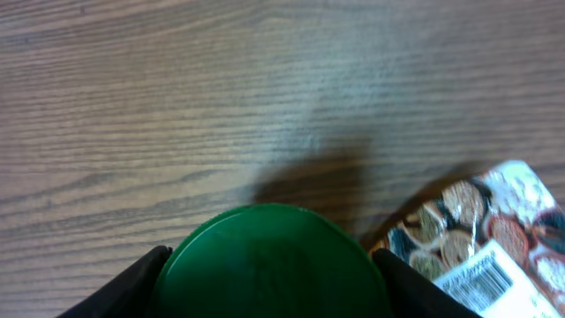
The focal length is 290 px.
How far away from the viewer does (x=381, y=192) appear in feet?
0.485

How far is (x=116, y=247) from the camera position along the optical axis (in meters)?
0.181

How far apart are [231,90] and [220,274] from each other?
0.361 feet

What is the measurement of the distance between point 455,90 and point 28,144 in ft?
0.844

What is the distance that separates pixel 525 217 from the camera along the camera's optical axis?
108 millimetres

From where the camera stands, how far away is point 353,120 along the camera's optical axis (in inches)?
5.83

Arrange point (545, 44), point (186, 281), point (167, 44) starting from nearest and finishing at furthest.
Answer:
point (186, 281), point (545, 44), point (167, 44)

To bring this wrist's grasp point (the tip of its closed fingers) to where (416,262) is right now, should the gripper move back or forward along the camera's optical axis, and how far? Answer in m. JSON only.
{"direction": "forward", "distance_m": 0.027}

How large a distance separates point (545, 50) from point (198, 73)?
0.171m

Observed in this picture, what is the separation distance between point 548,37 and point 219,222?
0.165 metres

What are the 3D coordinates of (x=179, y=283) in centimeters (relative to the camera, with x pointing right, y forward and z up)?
(-2.6, 7.2, -3.2)

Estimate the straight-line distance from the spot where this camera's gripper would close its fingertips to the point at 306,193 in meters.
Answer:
0.064

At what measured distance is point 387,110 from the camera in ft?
0.474

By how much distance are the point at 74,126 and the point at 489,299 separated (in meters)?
0.235

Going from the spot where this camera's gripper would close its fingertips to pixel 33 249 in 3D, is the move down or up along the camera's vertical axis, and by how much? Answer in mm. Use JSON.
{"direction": "down", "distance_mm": 28}

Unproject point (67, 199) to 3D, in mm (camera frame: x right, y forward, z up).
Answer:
(-139, 185, -27)

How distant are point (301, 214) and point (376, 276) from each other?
0.96 inches

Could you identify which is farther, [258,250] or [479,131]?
[479,131]

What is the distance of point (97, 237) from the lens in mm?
183

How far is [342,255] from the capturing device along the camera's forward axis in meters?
0.072

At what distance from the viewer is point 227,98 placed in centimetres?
16.0

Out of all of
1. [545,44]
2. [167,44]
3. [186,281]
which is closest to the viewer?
[186,281]

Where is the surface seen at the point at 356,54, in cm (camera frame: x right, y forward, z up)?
(3.9, 14.5, 5.3)

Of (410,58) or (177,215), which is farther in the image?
(177,215)

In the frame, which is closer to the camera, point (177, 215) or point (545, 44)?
point (545, 44)

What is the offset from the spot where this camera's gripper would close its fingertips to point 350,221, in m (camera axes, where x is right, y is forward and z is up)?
(0.038, 0.057, 0.001)

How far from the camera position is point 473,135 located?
13.8 cm
